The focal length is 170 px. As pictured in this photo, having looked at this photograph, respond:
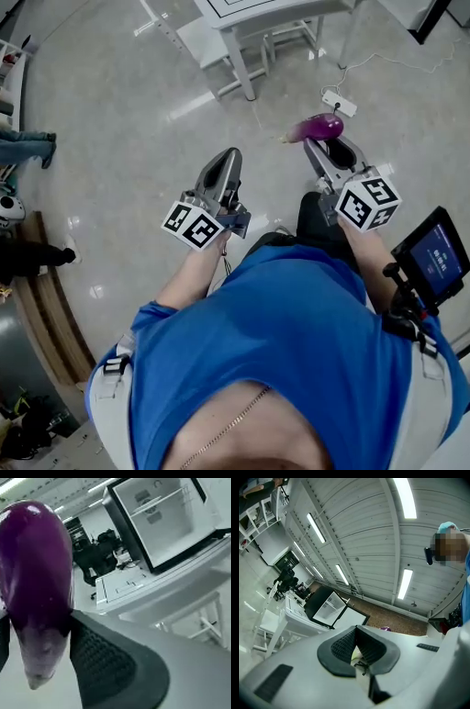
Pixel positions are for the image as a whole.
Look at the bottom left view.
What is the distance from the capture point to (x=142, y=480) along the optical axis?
2.749ft

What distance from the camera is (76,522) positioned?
16.708ft

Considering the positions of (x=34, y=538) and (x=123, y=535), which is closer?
(x=34, y=538)

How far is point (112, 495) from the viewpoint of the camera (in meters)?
0.72

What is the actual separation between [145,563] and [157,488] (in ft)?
1.53

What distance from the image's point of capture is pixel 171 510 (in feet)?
3.18

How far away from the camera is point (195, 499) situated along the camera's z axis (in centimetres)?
81.7

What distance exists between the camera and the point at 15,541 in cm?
6.3

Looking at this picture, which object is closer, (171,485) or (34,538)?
(34,538)

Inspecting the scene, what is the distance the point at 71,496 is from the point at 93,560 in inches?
103.71

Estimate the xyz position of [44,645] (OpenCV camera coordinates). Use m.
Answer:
(-0.041, 0.035, 0.105)

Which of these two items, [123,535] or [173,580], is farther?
[123,535]

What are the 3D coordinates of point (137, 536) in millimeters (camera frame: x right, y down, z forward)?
(109, -251, 781)

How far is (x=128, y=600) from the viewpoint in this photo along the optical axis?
784 millimetres

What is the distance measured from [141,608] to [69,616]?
744 millimetres

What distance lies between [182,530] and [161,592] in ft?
1.50

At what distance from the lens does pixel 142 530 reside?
980mm
